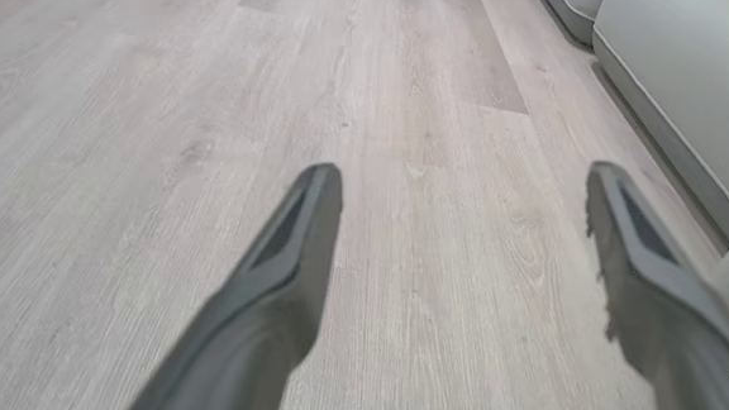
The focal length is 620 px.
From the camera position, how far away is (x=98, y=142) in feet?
3.355

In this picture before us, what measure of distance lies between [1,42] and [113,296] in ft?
2.279

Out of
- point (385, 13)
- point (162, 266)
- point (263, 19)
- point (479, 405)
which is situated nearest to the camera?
point (479, 405)

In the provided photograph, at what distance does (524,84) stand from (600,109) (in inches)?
8.09

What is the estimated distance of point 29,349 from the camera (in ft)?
2.367

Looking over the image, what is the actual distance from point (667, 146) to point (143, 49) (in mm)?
1105

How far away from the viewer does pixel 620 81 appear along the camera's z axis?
151.0cm

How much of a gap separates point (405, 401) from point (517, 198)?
19.23 inches

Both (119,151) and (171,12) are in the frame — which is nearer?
(119,151)

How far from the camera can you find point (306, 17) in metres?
1.606

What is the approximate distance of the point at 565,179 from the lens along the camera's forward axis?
3.886 feet

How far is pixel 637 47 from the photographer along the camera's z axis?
4.653 feet

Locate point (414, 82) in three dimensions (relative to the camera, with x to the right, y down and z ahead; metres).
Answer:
(0.110, -0.279, 1.405)

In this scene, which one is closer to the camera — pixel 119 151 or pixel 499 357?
pixel 499 357

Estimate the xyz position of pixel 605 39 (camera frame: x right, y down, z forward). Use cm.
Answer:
(66.2, -45.4, 160.2)

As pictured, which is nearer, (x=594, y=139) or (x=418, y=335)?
(x=418, y=335)

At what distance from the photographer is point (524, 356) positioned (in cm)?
80.8

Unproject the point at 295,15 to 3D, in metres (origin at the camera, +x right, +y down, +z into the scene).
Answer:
(-0.181, -0.489, 1.603)

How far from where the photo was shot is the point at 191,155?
3.413 ft

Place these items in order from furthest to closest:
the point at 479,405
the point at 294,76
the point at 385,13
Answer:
the point at 385,13
the point at 294,76
the point at 479,405

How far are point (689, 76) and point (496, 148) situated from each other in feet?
1.439

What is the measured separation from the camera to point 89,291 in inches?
31.29

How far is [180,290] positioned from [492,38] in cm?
126.2
